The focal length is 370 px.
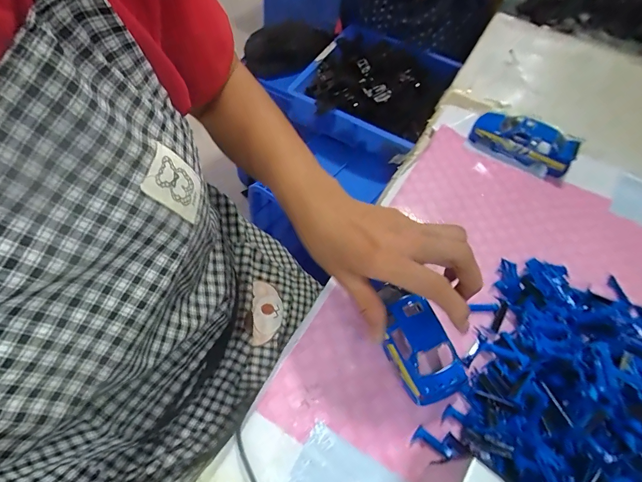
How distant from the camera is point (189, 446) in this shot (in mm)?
392

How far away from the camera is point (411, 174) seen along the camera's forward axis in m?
0.453

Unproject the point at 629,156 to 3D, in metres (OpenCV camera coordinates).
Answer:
(0.519, -0.142, 0.612)

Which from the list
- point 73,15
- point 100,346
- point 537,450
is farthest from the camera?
point 537,450

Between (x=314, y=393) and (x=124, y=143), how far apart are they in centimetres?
22.5

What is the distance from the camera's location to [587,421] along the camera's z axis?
0.288 m

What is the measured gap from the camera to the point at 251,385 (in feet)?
1.429

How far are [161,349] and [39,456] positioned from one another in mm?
147

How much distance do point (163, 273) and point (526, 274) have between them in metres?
0.342

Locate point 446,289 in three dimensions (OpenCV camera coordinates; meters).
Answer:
(0.087, 0.034, 0.253)

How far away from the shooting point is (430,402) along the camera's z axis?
0.952 ft

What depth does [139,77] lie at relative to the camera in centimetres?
22.5

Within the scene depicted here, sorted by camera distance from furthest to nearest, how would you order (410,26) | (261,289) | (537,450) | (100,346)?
1. (410,26)
2. (261,289)
3. (537,450)
4. (100,346)

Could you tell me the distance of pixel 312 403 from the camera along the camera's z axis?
0.957ft

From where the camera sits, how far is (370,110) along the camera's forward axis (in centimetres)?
80.5

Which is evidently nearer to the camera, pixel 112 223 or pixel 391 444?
pixel 112 223

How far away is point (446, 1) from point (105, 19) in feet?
3.669

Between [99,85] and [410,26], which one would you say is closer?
[99,85]

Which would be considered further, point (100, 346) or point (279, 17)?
point (279, 17)

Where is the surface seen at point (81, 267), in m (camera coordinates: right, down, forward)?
(-0.133, 0.015, 0.203)

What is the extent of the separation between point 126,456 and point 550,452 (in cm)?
37.9

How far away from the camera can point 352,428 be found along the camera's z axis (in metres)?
0.288

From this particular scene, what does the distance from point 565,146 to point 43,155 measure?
531 millimetres
